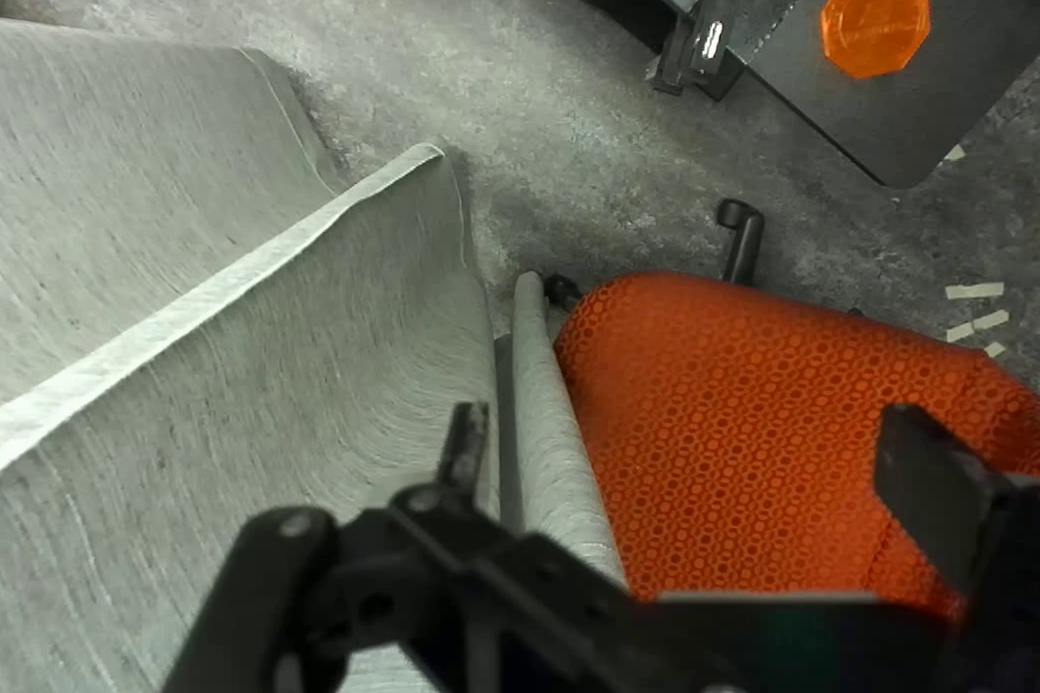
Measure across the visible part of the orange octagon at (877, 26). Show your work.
Physical size ≈ 6.6 cm
Edge pixels: (820, 26), (931, 26)
Apparent size = 931 - 820 = 111 px
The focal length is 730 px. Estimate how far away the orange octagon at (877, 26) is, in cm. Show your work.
Depth = focal length * physical size / apparent size = 730 * 6.6 / 111 = 43.4 cm
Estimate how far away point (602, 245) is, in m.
1.40
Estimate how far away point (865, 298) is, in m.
1.43
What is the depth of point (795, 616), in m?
0.09
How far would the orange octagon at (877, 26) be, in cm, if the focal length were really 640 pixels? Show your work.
Depth = focal length * physical size / apparent size = 640 * 6.6 / 111 = 38.1 cm
